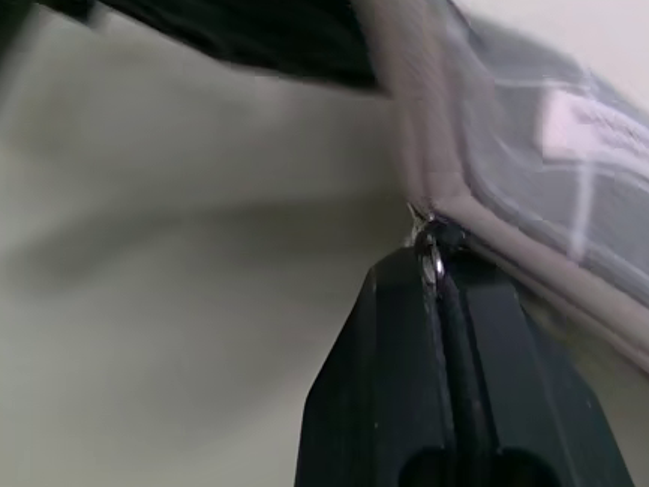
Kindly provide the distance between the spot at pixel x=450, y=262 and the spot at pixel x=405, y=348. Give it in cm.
It comes to 1.6 cm.
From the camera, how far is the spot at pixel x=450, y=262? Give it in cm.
7.7 cm from the camera.
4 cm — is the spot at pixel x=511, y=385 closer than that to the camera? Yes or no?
No
